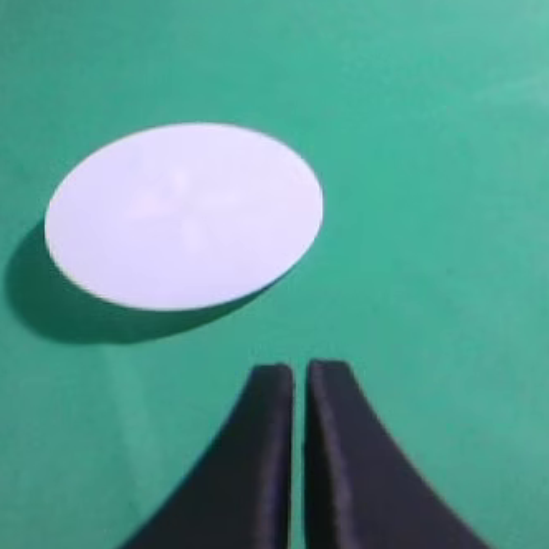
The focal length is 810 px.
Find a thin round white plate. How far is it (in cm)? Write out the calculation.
Position in the image: (182, 217)
Endpoints: (47, 217), (321, 217)
Apparent size = 321 - 47 = 274 px
Actual size ≈ 11.7 cm
Distance = focal length * actual size / apparent size = 810 * 11.7 / 274 = 34.6 cm
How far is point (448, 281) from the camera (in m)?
0.301
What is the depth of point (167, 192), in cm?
36.0
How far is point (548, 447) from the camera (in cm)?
24.4
